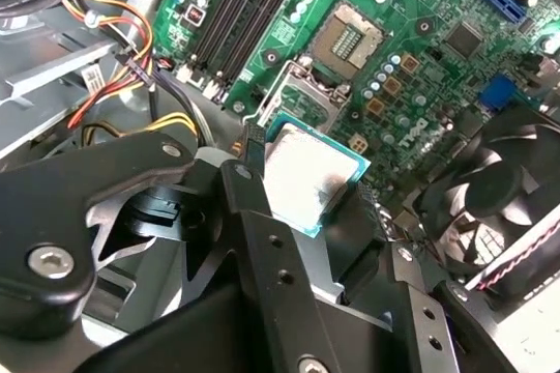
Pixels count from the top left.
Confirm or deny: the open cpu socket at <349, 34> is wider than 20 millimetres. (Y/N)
Y
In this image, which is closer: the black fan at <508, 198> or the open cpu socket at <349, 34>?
the black fan
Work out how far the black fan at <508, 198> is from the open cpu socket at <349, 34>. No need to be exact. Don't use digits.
one hundred forty-nine millimetres
